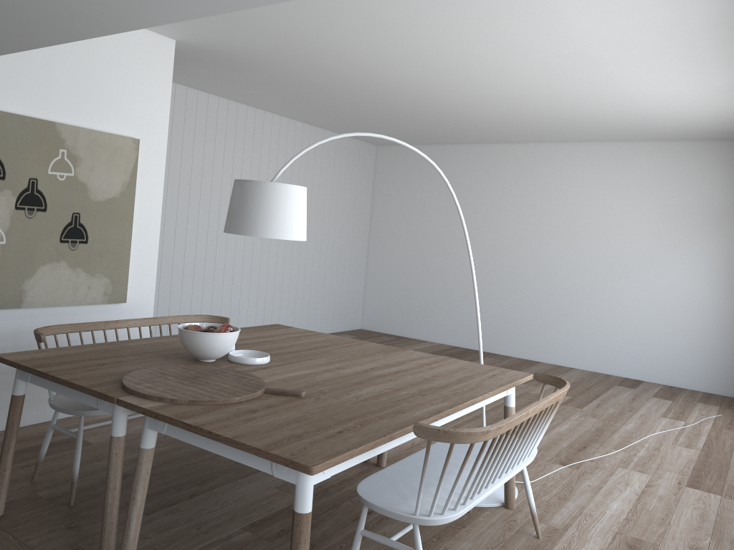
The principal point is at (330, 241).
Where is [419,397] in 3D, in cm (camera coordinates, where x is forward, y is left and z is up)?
(280, -40, -69)

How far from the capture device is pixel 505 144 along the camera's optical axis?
857 cm

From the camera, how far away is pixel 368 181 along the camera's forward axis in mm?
9629

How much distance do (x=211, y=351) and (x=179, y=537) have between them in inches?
33.3

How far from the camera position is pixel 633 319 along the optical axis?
7571 mm

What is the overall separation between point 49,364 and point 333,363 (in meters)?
1.38

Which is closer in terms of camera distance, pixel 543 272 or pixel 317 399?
pixel 317 399

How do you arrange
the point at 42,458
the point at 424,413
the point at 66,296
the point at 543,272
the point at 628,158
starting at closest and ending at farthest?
the point at 424,413, the point at 42,458, the point at 66,296, the point at 628,158, the point at 543,272

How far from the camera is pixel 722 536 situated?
11.1ft

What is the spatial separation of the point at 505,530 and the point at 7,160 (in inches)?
140

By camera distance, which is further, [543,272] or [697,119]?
[543,272]

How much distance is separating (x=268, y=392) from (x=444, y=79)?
3.69 metres

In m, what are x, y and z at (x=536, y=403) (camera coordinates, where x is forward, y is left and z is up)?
(2.61, -0.85, -0.67)

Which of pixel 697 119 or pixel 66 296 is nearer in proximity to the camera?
pixel 66 296

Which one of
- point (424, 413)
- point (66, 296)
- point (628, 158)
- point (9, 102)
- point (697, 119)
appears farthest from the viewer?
point (628, 158)

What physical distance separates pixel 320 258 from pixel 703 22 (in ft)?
19.0

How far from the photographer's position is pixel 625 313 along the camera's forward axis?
300 inches

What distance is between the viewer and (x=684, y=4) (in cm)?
347

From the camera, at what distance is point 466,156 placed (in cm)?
889

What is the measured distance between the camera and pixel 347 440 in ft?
6.99

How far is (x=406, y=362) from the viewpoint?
357cm

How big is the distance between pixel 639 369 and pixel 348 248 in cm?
412

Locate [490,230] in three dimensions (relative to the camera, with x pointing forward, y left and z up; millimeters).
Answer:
(8641, -2185, 138)
